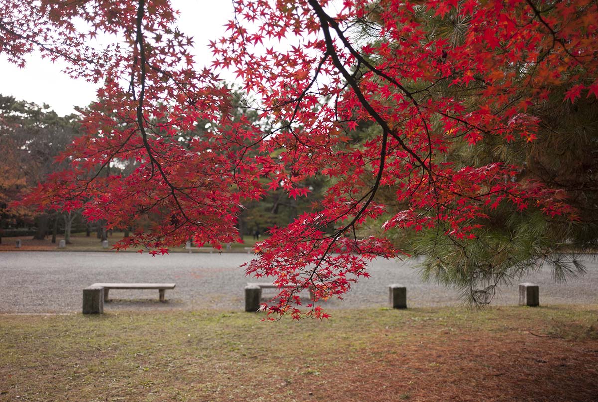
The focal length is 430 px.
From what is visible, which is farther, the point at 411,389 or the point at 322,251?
the point at 411,389

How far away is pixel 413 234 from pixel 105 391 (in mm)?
3663

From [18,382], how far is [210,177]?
9.13 feet

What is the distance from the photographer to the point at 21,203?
2574 mm

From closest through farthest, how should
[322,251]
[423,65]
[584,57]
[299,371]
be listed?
[584,57] < [423,65] < [322,251] < [299,371]

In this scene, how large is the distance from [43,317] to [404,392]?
214 inches

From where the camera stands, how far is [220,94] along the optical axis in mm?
3139

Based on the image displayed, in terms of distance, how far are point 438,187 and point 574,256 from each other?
2.81m

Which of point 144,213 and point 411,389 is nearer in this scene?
point 144,213

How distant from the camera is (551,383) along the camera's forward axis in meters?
4.07

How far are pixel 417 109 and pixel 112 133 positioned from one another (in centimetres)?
220

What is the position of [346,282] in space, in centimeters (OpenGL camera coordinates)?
(35, -60, -314)

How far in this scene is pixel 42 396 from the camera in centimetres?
365

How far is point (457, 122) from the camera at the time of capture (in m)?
3.06

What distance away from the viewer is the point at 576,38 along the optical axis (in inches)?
79.6

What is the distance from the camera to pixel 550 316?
276 inches

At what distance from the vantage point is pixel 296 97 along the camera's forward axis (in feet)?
9.96

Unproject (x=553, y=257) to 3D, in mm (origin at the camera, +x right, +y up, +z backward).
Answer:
(3054, -681, -5105)

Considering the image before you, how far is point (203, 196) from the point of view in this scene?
324cm

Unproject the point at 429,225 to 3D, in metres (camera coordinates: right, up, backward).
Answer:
(1.06, -0.20, -3.47)

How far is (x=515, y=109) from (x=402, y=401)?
2573 millimetres

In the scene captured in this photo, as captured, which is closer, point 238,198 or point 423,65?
point 423,65

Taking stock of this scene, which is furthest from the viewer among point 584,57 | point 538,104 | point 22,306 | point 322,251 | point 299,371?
point 22,306
